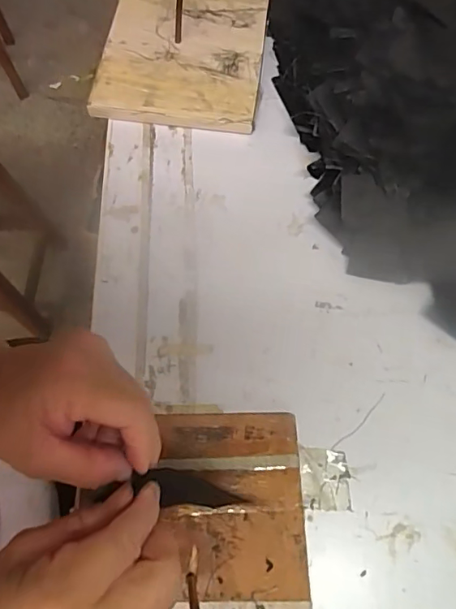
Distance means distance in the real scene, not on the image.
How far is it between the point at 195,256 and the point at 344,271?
14.8 centimetres

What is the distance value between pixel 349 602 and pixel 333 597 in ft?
0.038

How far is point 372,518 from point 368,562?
0.031 metres

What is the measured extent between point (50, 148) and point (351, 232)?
1266mm

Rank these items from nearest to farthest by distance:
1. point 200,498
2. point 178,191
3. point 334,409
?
point 200,498
point 334,409
point 178,191

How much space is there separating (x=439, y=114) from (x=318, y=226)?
0.486 feet

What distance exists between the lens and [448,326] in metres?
0.468

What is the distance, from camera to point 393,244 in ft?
1.560

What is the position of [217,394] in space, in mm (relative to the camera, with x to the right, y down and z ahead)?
(-11, 77, 437)

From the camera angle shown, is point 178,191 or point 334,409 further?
point 178,191

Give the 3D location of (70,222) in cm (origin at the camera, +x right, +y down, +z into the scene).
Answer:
(-45.8, -24.4, 135.9)

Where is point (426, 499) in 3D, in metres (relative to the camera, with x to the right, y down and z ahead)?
(0.160, 0.157, 0.421)

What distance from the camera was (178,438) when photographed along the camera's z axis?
1.341ft

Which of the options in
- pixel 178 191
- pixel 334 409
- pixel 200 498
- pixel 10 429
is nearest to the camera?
pixel 10 429

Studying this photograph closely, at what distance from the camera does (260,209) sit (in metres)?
0.503

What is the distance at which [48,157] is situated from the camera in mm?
1472

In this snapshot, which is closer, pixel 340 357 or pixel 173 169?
pixel 340 357

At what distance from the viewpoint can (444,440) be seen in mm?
436

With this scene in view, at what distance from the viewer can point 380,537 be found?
0.408 meters

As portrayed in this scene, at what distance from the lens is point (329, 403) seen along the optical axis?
1.442ft

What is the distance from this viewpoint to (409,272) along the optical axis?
1.562 ft

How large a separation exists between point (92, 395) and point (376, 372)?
0.306m
